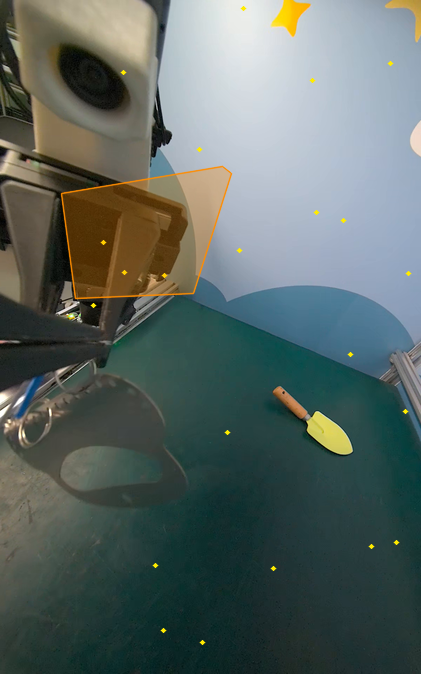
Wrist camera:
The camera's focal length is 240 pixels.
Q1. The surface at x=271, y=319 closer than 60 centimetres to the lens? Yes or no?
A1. no

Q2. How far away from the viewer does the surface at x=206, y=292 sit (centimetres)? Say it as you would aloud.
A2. seventy-nine centimetres

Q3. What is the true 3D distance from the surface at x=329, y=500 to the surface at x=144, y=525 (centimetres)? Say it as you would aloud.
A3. twenty-eight centimetres

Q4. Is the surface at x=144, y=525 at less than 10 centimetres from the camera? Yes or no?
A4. no

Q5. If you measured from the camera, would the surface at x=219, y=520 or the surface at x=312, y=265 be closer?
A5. the surface at x=219, y=520

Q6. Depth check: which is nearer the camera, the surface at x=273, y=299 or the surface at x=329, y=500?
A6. the surface at x=329, y=500

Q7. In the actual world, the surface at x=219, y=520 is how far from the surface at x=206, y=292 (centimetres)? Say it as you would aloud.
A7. sixty-two centimetres

